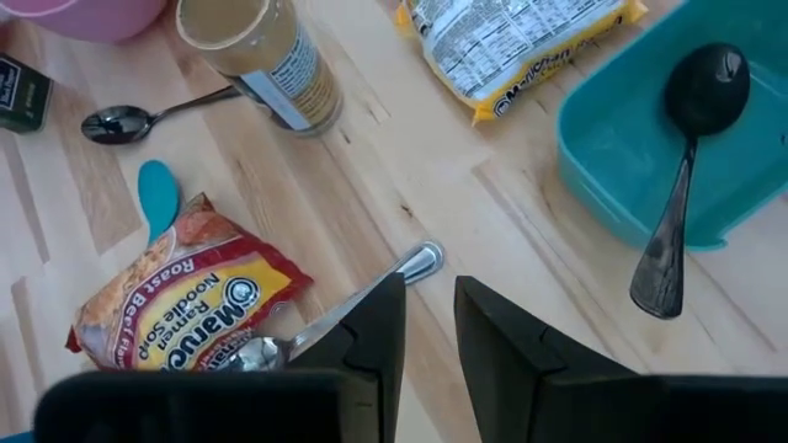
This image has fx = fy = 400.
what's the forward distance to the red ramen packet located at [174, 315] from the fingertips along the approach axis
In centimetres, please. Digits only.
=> 11.4
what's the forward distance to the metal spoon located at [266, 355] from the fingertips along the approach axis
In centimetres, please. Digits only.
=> 11.9
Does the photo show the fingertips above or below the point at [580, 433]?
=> above
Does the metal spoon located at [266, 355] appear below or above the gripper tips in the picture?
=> below
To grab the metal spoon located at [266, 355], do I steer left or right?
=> left
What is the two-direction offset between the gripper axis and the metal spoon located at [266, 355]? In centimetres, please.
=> 9.5 left / 11.7 down
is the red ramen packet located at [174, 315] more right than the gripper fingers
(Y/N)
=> N
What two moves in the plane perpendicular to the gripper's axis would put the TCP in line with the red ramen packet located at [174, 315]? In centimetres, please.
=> 14.7 left / 8.4 down
